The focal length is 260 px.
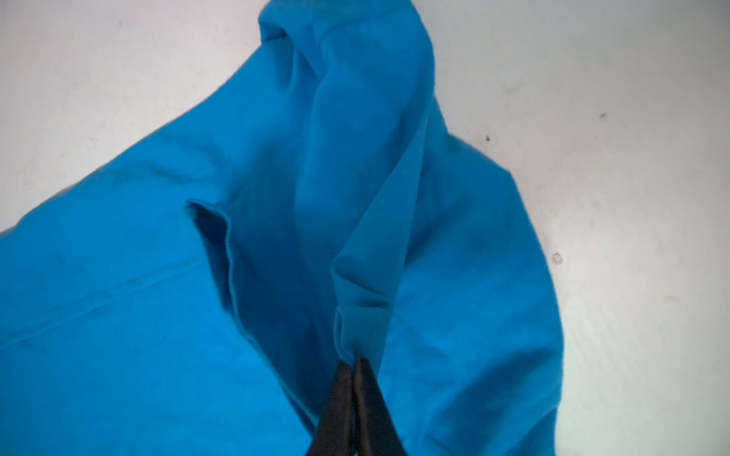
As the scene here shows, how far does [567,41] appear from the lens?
0.440 feet

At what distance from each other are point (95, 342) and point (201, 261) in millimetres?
131

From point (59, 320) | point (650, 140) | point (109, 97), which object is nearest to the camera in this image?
point (650, 140)

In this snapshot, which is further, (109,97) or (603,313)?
(109,97)

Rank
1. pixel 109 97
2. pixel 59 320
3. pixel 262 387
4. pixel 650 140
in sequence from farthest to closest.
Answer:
1. pixel 59 320
2. pixel 109 97
3. pixel 262 387
4. pixel 650 140

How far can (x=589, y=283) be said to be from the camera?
0.449ft

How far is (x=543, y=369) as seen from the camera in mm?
137

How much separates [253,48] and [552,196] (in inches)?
8.04

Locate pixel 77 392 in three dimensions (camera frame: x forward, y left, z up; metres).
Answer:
(0.225, 0.241, -0.137)

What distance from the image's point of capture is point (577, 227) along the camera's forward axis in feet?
0.449

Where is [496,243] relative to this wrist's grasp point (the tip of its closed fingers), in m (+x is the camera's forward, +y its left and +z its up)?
(0.045, -0.081, 0.042)

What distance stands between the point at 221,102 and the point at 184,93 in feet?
0.125

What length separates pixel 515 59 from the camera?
14.0 centimetres

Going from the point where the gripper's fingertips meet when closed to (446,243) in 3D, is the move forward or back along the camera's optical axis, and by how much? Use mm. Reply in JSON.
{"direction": "forward", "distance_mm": 50}

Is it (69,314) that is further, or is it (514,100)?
(69,314)

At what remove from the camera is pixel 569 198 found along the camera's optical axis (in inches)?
5.40

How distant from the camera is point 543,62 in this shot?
0.137 metres

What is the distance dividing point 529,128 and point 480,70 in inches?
1.62

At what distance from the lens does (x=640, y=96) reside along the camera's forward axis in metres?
0.128

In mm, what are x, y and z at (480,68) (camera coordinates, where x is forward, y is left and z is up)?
(144, -73, 84)

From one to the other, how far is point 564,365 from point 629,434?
0.145 ft

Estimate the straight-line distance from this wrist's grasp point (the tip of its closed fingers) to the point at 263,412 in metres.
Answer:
0.131

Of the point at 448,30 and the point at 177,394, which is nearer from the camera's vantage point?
the point at 448,30

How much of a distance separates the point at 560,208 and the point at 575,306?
51 mm

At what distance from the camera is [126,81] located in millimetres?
199

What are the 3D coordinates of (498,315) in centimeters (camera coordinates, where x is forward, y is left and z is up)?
(14.0, -8.1, -4.6)

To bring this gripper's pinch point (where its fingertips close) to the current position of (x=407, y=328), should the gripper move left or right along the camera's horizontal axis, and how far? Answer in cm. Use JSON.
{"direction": "right", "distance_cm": 3.5}
